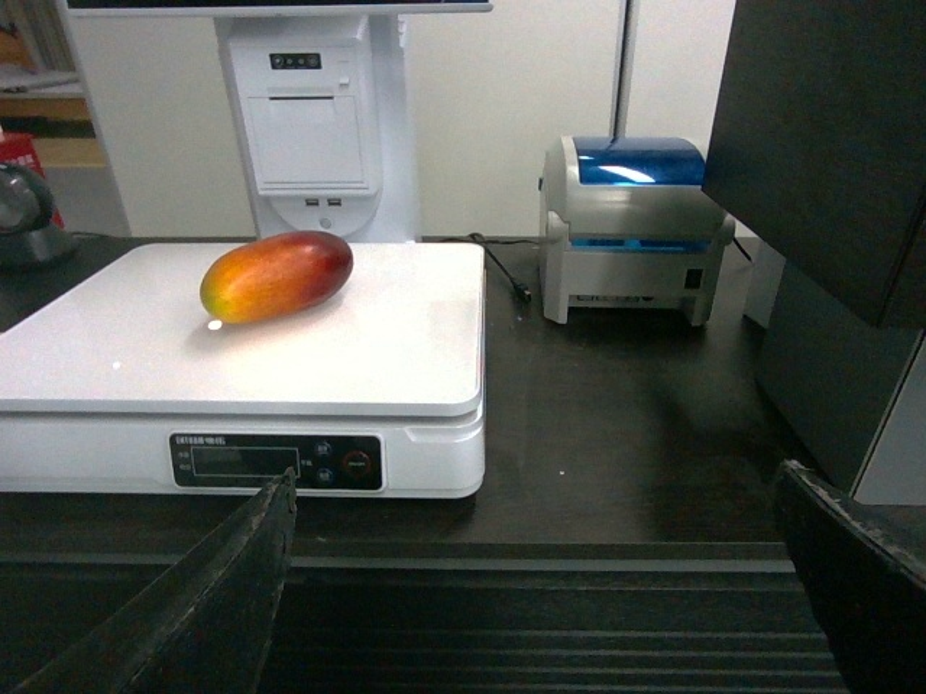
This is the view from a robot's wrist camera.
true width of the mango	5.7 cm
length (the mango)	11.2 cm
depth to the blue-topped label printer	56.4 cm
